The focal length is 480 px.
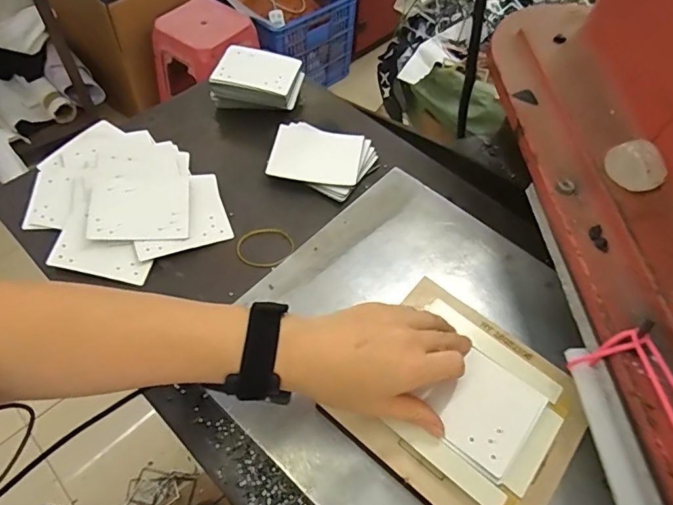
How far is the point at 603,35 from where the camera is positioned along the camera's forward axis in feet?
1.619

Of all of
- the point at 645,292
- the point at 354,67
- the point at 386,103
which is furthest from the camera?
the point at 354,67

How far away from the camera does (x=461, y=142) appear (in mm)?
740

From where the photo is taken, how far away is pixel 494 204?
582 millimetres

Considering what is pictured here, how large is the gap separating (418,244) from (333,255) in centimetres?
9.1

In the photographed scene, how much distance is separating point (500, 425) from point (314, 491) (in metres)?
0.153

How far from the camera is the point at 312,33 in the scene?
1.969m

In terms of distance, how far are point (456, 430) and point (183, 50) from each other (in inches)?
64.40

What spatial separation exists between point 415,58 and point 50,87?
1.347m

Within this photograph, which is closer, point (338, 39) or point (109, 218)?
point (109, 218)

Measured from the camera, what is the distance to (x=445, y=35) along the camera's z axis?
3.786ft

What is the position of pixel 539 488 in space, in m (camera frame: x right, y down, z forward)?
(0.153, 0.178, 0.368)

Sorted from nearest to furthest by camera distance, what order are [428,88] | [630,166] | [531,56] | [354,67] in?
[630,166] < [531,56] < [428,88] < [354,67]

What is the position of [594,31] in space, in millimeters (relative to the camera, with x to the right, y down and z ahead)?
(273, -234, 503)

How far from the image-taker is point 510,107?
50.0 cm

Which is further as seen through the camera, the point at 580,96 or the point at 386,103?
the point at 386,103

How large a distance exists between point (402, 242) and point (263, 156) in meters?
0.205

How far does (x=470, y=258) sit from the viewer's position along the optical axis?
505 mm

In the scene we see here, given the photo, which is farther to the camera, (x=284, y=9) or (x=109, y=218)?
(x=284, y=9)

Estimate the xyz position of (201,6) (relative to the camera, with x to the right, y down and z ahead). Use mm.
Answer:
(-477, -868, 1682)

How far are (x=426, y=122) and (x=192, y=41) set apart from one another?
90.4cm

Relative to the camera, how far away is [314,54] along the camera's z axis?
2093 mm

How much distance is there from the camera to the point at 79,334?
0.992 ft
